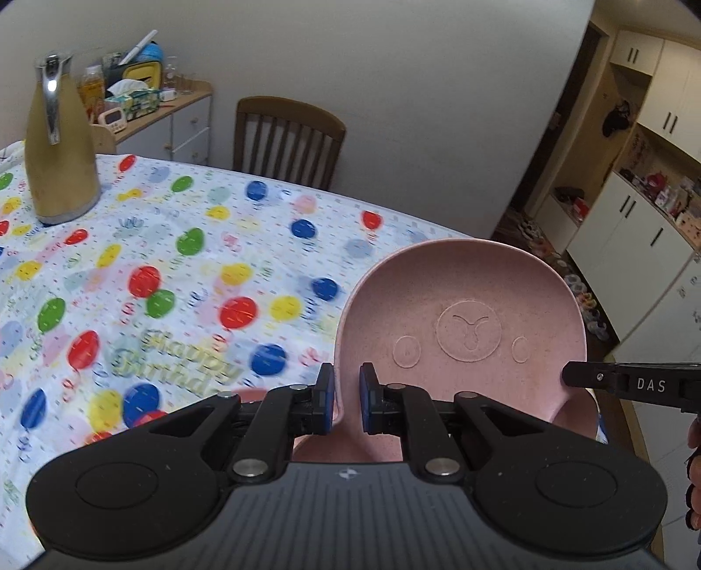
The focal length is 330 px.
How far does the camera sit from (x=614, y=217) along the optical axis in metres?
1.68

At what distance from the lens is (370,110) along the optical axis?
104.3cm

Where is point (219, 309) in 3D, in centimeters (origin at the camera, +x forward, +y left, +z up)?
(35.4, 14.4, -2.0)

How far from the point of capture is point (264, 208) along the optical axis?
51.6 cm

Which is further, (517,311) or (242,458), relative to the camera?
(517,311)

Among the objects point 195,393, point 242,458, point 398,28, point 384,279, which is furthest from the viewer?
point 398,28

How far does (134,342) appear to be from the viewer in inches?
11.45

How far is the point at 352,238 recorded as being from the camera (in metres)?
0.52

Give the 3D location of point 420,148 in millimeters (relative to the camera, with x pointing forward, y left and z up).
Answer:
(1127, -279, 537)

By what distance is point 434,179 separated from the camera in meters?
1.20

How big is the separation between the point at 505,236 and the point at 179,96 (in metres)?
2.40

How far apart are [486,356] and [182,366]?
27.3 cm

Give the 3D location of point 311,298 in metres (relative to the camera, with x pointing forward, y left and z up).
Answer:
(0.401, 0.043, -0.008)

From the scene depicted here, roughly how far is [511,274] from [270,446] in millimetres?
187

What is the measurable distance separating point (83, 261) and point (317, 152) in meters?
0.88

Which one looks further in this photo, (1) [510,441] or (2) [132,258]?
(2) [132,258]

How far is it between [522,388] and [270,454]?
18.6 centimetres

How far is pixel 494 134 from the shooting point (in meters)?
1.05

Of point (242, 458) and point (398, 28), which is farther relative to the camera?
point (398, 28)

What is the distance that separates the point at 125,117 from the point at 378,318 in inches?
33.03

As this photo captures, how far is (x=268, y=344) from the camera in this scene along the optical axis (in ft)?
1.11

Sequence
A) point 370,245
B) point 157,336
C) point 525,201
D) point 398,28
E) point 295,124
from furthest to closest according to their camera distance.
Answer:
point 525,201 > point 295,124 > point 398,28 > point 370,245 > point 157,336

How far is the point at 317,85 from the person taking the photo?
988mm
